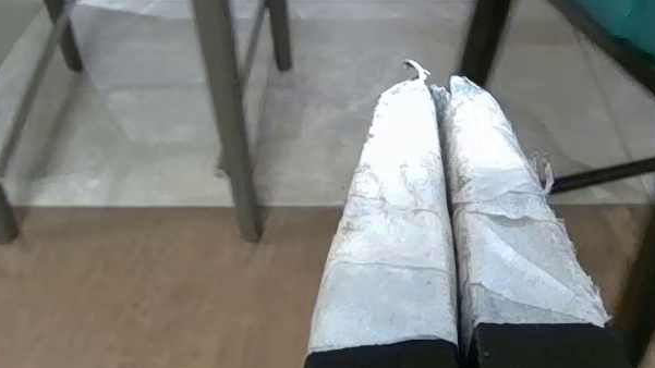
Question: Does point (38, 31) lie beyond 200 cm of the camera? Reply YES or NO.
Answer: NO

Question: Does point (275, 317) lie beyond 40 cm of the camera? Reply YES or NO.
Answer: YES

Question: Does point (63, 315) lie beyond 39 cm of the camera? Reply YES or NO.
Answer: YES

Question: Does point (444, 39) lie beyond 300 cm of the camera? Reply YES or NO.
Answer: NO

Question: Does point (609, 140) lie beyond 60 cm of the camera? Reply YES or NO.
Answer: YES

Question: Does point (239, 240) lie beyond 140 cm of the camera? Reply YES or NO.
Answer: NO

